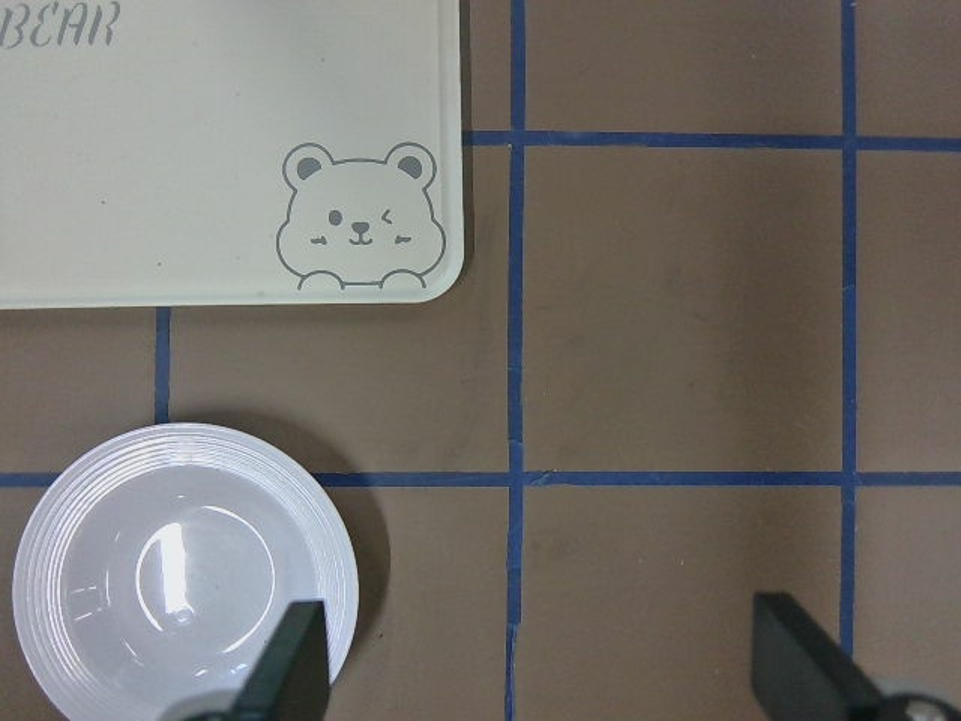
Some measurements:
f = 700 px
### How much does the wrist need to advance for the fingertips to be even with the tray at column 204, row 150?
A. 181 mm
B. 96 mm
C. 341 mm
C

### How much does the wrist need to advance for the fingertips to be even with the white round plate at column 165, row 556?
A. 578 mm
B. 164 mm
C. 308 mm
C

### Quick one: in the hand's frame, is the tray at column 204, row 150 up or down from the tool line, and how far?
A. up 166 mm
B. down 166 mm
A

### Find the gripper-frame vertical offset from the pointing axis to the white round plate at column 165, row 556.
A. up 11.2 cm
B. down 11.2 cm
B

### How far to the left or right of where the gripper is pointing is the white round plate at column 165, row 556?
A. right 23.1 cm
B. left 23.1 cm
B

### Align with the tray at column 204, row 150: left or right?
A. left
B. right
A

